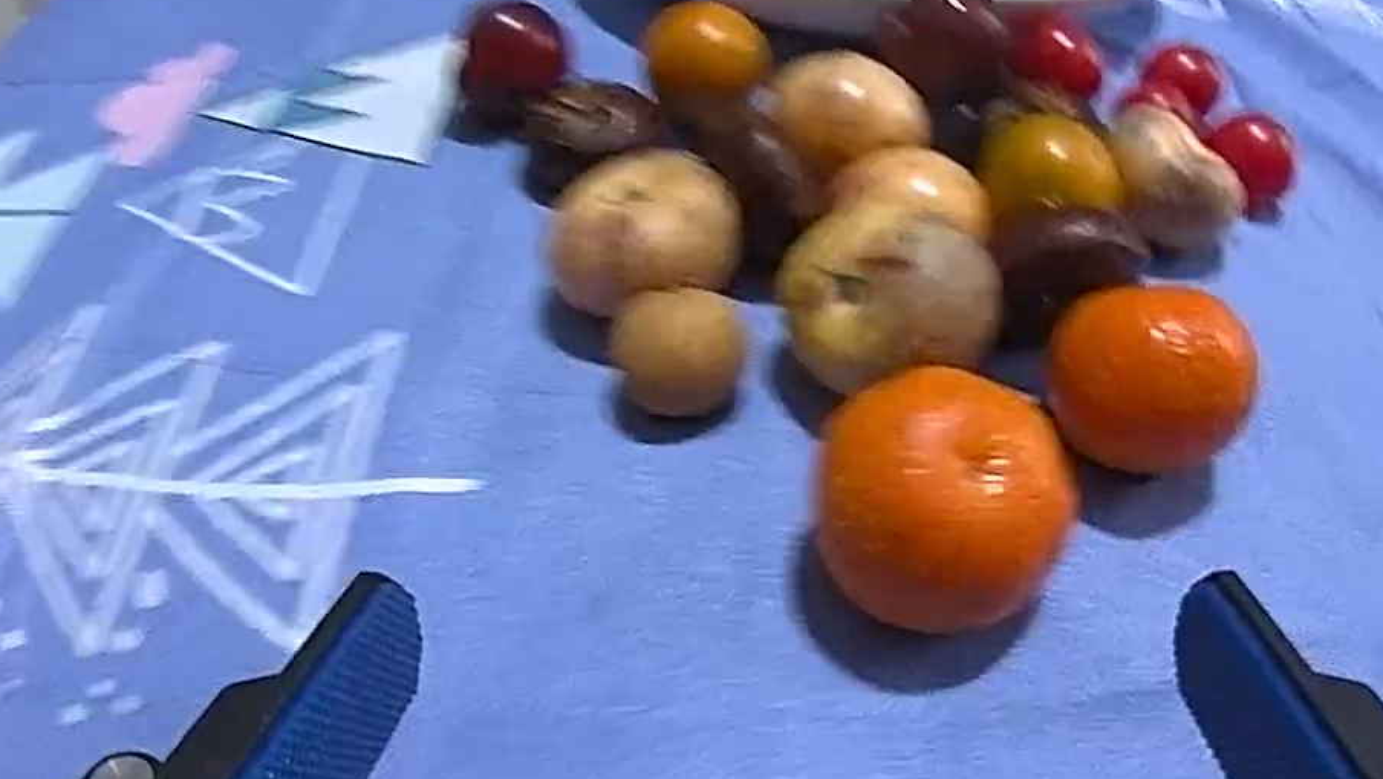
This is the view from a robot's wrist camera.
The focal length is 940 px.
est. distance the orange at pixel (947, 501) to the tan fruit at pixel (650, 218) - 98 mm
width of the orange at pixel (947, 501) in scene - 45 mm
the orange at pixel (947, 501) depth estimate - 149 mm
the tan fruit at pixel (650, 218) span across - 45 mm
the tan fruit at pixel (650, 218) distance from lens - 209 mm
